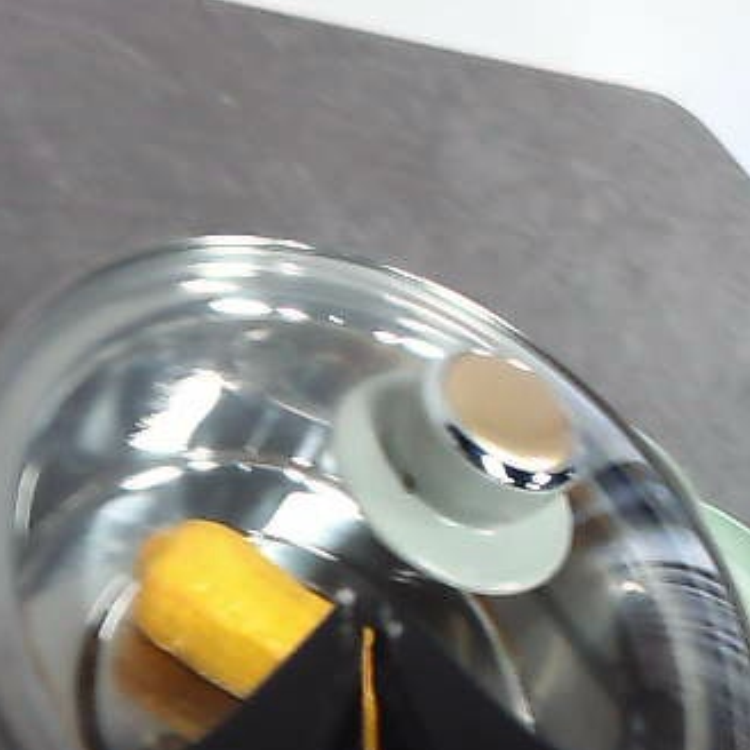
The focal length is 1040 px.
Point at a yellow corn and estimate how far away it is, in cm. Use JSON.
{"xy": [218, 602], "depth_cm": 30.6}
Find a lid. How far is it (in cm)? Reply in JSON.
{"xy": [389, 428], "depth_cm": 26.3}
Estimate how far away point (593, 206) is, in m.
0.827
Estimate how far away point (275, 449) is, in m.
0.379
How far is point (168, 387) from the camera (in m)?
0.337
